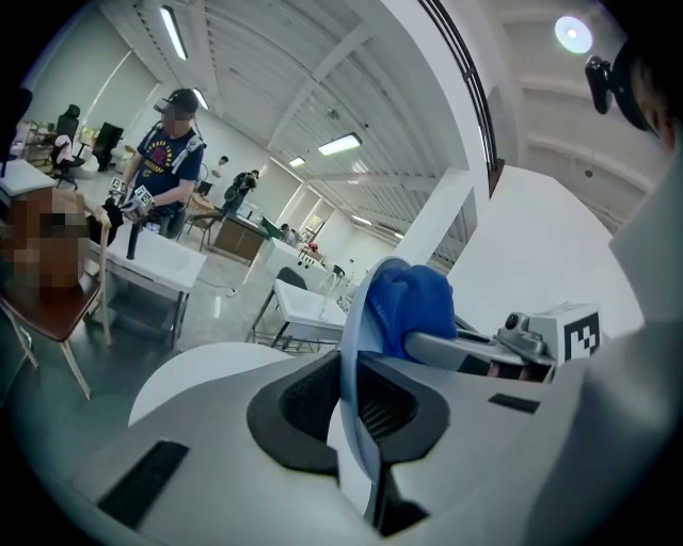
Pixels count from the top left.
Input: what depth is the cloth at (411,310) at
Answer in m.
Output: 0.14
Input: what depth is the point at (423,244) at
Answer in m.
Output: 1.28
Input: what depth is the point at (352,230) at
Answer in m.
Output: 4.89
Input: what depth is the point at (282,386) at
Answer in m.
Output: 0.06
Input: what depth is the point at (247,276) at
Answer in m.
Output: 2.46
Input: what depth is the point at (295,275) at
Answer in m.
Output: 1.66
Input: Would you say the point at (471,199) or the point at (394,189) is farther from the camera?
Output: point at (394,189)
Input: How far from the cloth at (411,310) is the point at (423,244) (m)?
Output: 1.34
